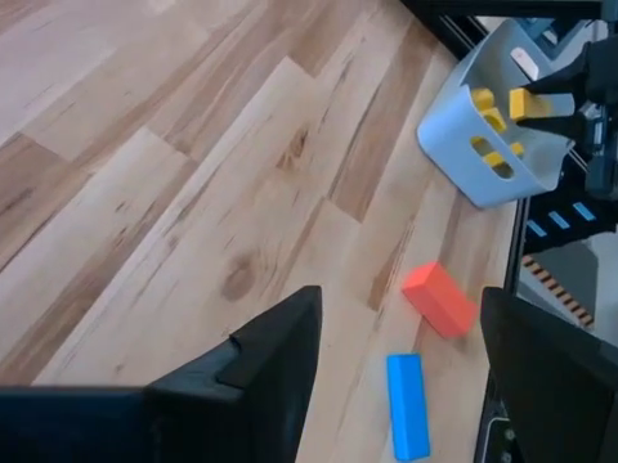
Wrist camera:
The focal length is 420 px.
The gap from the gripper tips to the blue block near [407, 387] is around 235 mm.
The distance from the camera to the red block near [438, 300] comes out to 349 mm.
The left/right gap between the gripper fingers and the red block near [438, 300] measures 45 mm to the right.
